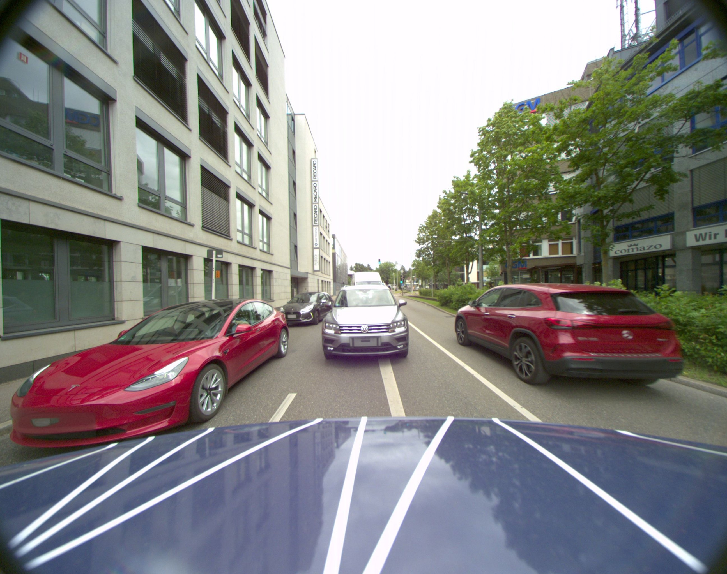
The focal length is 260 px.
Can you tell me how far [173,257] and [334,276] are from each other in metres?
47.4

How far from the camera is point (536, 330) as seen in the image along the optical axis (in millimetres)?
3848

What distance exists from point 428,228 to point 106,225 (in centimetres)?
3856

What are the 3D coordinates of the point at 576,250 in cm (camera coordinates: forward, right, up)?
(2583, 2143, 402)

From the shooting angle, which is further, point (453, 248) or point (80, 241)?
point (453, 248)

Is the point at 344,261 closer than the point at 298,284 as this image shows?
No

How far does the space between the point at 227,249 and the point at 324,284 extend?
1069 inches

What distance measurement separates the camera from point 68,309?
5434 mm

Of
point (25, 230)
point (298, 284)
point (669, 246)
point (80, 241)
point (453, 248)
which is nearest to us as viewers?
point (25, 230)

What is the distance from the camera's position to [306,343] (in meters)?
8.06

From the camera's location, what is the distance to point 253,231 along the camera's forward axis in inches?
568

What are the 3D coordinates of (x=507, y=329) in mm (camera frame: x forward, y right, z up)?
(4480, 2501, -696)

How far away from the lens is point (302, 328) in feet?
36.5

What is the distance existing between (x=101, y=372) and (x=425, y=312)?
634 inches

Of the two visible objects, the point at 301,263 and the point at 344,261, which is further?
the point at 344,261

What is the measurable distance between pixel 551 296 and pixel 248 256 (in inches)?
522

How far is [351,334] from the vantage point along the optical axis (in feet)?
15.9

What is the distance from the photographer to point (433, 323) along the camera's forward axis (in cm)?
1182

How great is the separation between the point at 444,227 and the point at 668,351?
2871 centimetres

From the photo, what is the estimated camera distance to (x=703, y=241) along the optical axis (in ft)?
37.6

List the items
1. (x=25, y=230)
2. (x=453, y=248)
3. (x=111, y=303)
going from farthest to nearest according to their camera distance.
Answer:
(x=453, y=248) → (x=111, y=303) → (x=25, y=230)

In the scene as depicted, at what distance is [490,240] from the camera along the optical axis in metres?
23.8

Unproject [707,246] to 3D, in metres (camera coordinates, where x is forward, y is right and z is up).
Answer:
(11.28, 15.14, 1.93)
